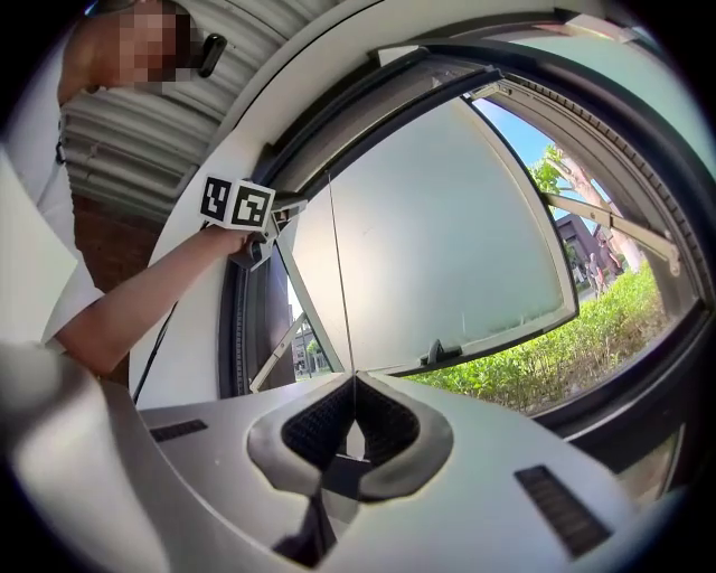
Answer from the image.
From the viewpoint of this shot, is point (309, 329) under 100 cm away?
Yes
From the viewpoint of this shot, is point (424, 275) under 110 cm away?
Yes
From the viewpoint of this shot, is point (440, 312) under 20 cm away?
No
From the viewpoint of this shot, is point (255, 367) under 20 cm away?
No
From the viewpoint of this shot, is point (289, 334) under 100 cm away?
Yes
